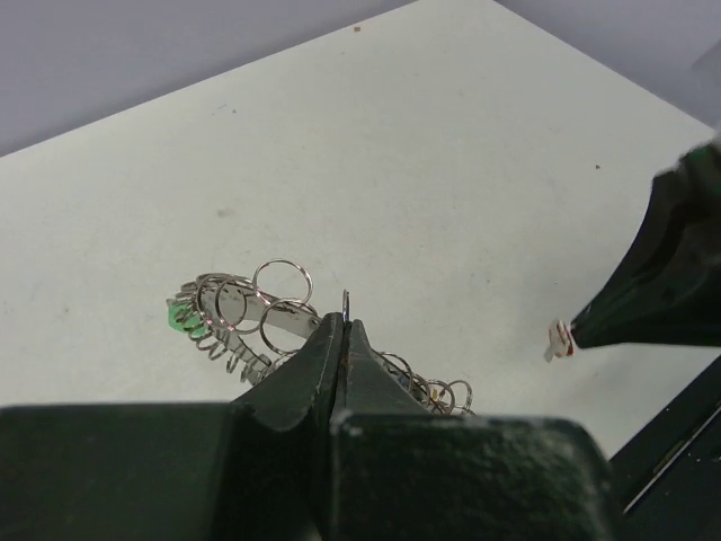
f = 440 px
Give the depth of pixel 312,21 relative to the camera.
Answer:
It's about 0.71 m away.
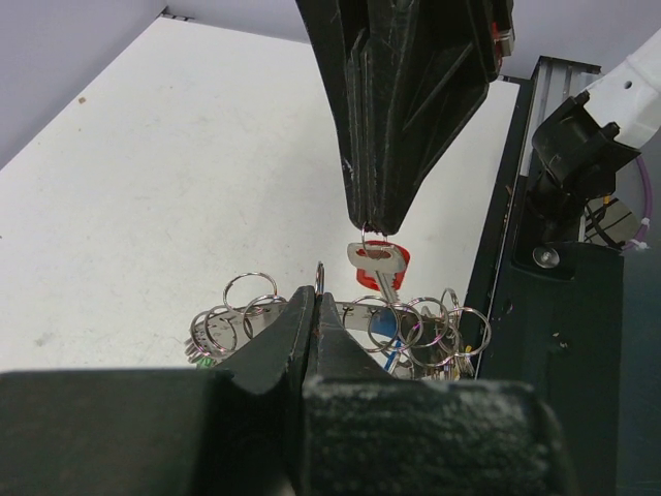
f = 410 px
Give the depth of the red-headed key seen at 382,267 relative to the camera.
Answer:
It's about 0.17 m away.
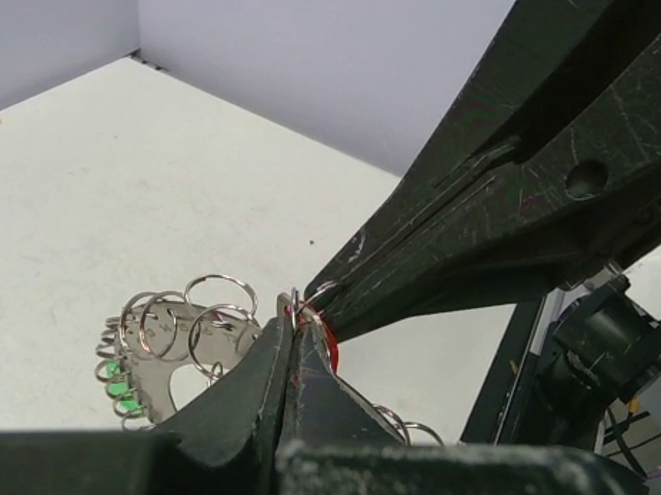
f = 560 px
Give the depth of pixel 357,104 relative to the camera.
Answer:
It's about 0.82 m away.
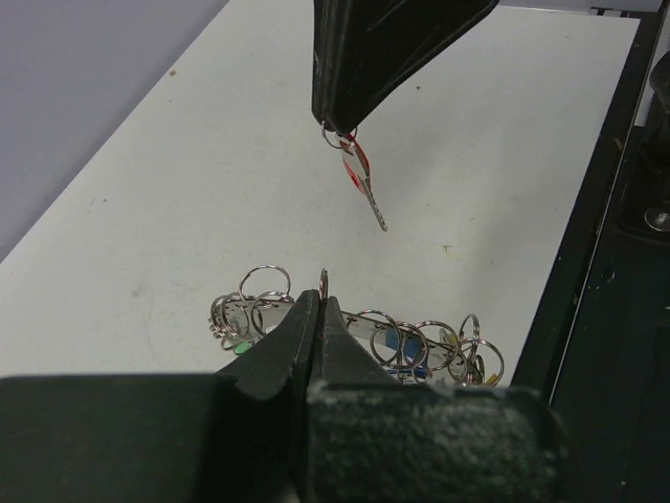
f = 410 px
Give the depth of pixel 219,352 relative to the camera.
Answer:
It's about 0.46 m away.
